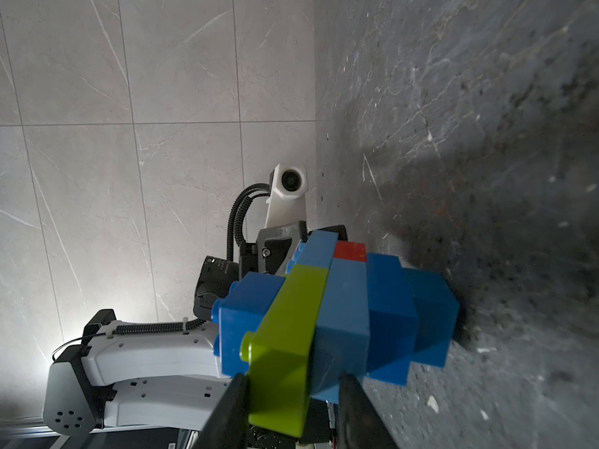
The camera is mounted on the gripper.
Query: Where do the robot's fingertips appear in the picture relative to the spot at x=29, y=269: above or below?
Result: below
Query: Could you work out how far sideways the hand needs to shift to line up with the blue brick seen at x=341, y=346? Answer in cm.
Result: 1.3 centimeters to the right
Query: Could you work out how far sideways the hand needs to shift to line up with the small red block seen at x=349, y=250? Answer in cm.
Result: 2.7 centimeters to the right
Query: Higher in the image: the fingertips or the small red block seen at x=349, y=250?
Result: the small red block seen at x=349, y=250
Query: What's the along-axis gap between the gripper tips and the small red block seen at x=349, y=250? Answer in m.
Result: 0.068 meters
